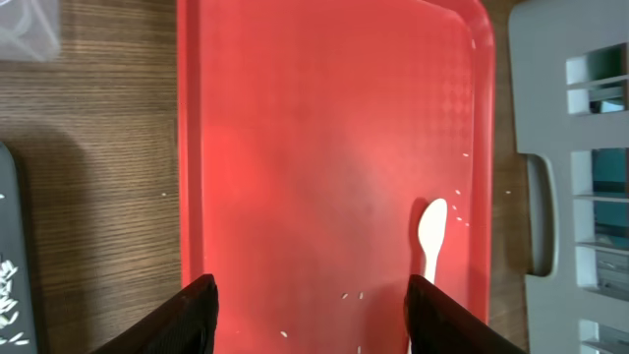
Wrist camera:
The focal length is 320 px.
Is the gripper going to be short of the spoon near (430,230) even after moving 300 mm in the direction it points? no
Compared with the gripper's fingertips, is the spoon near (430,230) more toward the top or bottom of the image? top
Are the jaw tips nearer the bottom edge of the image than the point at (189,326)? no
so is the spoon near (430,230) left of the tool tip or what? no
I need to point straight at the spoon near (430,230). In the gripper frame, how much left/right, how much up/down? 108 mm to the right, 102 mm down
